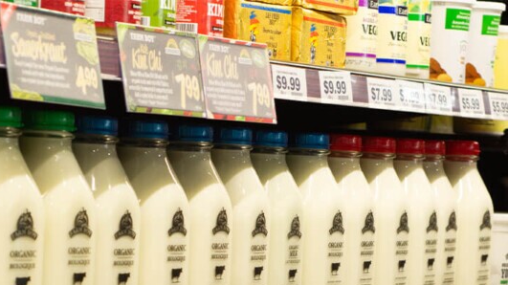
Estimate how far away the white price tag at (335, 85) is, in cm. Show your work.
Endpoints: (319, 87), (352, 87)
Actual size ~ 3.5 cm
Size in pixels = 352 - 319 = 33 px
Focal length ~ 1460 px
Distance from the camera = focal length * actual size / size in pixels = 1460 * 3.5 / 33 = 154.8 cm
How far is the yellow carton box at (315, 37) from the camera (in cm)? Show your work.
Endpoints: (319, 11), (319, 66)
Actual size ~ 6.2 cm
Size in pixels = 66 - 11 = 55 px
Distance from the camera = focal length * actual size / size in pixels = 1460 * 6.2 / 55 = 164.6 cm
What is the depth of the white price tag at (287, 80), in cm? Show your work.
Endpoints: (289, 65), (289, 99)
Actual size ~ 3.5 cm
Size in pixels = 99 - 65 = 34 px
Distance from the camera = focal length * actual size / size in pixels = 1460 * 3.5 / 34 = 150.3 cm
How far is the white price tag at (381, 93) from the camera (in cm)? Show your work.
Endpoints: (367, 93), (399, 93)
Actual size ~ 3.6 cm
Size in pixels = 399 - 367 = 32 px
Distance from the camera = focal length * actual size / size in pixels = 1460 * 3.6 / 32 = 164.2 cm
